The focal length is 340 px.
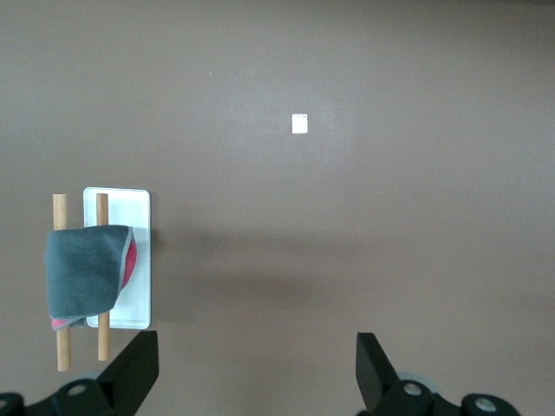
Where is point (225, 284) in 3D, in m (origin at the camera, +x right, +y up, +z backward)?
(-0.092, -0.124, -0.572)

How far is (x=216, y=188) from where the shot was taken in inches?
21.69

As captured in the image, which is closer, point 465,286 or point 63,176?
point 63,176

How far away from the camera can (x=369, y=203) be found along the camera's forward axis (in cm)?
55.8

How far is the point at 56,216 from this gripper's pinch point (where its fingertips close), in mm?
381

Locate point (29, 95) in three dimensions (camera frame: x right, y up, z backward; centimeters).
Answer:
(-39.6, 18.4, -52.7)

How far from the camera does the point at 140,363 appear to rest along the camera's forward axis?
0.131 m

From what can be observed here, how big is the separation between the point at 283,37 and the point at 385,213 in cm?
32.7

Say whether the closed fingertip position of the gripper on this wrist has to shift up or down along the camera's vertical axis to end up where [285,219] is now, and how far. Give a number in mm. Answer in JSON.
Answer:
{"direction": "up", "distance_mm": 49}

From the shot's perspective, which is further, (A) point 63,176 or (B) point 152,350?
(A) point 63,176

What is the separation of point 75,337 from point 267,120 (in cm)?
49.7

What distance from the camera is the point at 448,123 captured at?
1.783 ft

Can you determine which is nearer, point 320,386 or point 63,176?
point 63,176

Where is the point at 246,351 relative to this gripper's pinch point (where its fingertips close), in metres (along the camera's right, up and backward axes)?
(-0.048, -0.183, -0.424)

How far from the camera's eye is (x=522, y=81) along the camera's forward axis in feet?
1.761

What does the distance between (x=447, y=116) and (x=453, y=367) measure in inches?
17.30

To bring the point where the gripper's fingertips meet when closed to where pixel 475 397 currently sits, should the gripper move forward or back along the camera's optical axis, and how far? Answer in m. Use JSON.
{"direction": "back", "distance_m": 0.066}

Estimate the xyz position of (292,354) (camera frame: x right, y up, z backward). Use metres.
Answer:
(0.022, -0.252, -0.590)

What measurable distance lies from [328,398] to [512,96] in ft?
1.973

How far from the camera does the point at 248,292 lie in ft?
1.884

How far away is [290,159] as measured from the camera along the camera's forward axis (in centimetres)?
54.7

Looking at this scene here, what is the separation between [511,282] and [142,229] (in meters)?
0.637

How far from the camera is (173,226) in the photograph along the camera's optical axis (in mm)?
558

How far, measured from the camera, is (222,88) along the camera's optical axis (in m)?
0.531

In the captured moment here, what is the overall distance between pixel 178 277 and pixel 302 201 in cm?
24.6
